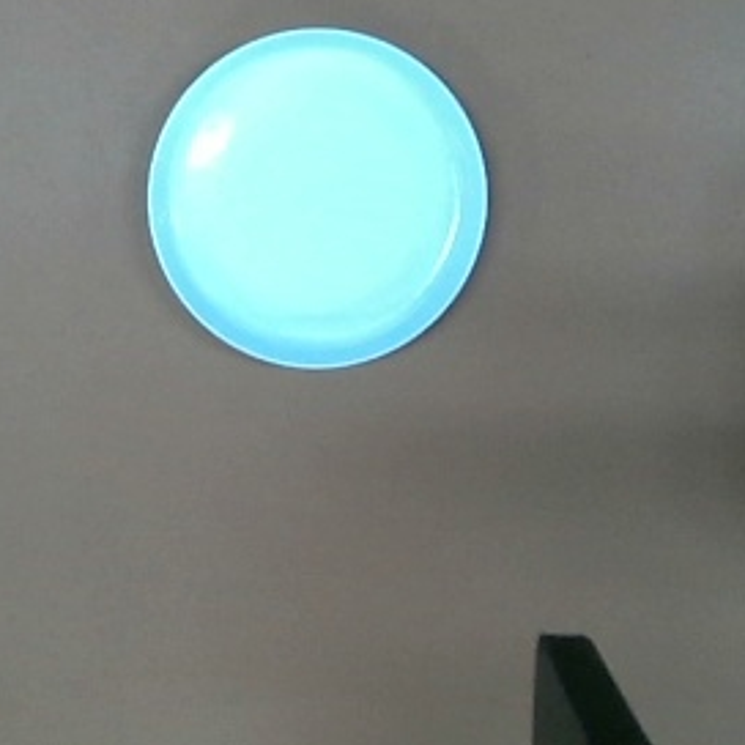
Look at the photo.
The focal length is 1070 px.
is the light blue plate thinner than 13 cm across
no
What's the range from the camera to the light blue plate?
59.4 cm
